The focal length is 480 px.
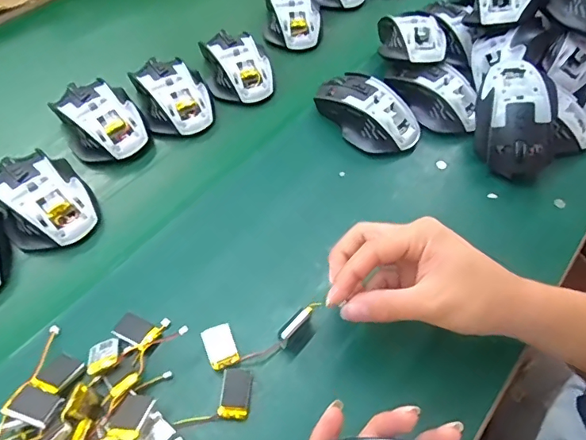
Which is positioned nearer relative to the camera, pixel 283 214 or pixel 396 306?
pixel 396 306

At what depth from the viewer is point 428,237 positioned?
1.037 ft

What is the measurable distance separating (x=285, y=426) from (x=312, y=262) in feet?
0.429

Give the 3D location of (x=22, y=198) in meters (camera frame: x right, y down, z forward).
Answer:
(-0.227, -0.018, 0.421)

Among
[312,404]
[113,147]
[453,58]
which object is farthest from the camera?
[453,58]

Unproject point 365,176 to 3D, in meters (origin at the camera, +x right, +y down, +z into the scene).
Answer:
(0.071, -0.042, 0.461)

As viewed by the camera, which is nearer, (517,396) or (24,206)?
(24,206)

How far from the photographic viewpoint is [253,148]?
0.498 metres

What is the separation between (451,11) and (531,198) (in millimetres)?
262

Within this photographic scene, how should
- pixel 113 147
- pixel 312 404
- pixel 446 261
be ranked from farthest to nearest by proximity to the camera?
pixel 113 147, pixel 312 404, pixel 446 261

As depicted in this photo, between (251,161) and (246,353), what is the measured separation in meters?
0.203

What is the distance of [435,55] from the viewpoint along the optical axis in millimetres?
490

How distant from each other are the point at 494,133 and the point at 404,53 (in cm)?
13.2

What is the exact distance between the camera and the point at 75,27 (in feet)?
2.448

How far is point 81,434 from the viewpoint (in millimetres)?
319

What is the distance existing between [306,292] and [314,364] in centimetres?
5.8

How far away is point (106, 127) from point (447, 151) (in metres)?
0.339

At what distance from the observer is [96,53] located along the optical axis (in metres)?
0.816

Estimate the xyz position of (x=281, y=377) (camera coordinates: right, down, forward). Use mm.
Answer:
(-8, 117, 355)

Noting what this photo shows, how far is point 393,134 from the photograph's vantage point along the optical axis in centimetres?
46.7

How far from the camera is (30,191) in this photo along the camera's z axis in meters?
0.425

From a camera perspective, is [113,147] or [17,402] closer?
[17,402]

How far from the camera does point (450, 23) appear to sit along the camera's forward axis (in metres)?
0.543
